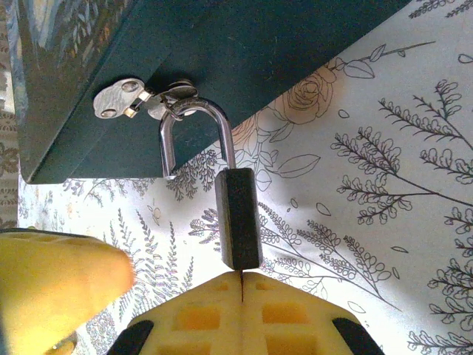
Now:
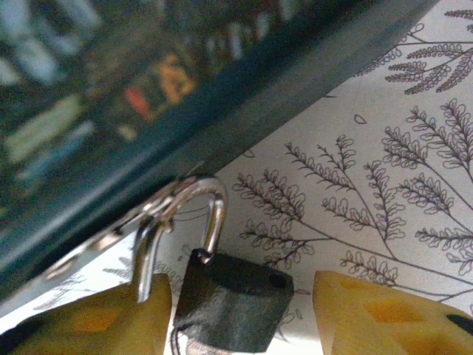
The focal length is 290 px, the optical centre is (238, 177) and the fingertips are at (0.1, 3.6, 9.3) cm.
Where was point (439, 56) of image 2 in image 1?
out of view
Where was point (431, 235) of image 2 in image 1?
out of view
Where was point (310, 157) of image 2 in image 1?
[405, 109]
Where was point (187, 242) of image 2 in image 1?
[294, 195]
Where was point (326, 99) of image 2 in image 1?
[422, 46]
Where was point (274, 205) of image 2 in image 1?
[368, 161]
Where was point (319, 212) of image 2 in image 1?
[417, 165]
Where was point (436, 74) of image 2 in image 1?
out of view
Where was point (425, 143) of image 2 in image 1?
out of view
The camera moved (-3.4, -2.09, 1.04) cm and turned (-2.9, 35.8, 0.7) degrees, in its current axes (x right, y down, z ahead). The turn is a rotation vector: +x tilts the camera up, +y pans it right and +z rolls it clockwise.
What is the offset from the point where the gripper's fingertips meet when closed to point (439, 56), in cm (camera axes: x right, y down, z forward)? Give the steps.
Match in image 1: out of view, so can't triangulate
Depth by eye ≈ 8.9 cm
Right of the camera = (x - centre x) × depth / focal length = (439 - 238) × 8.9 / 290 = 6.2 cm
Down from the camera = (y - centre y) × depth / focal length = (56 - 177) × 8.9 / 290 = -3.7 cm
From the fingertips = (right, down, depth) - fingertips = (6.2, -3.7, 8.9) - (0.1, 3.6, 9.3) = (6.1, -7.3, -0.4) cm
Would closing now pinch that exact spot? no
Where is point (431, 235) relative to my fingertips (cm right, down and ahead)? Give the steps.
Match in image 1: out of view, so can't triangulate
Depth by eye ≈ 9.2 cm
Right of the camera = (x - centre x) × depth / focal length = (431 - 238) × 9.2 / 290 = 6.1 cm
Down from the camera = (y - centre y) × depth / focal length = (235 - 177) × 9.2 / 290 = 1.8 cm
From the fingertips = (right, down, depth) - fingertips = (6.1, 1.8, 9.2) - (0.1, 3.6, 9.3) = (6.0, -1.8, -0.1) cm
Would closing now pinch that exact spot? no
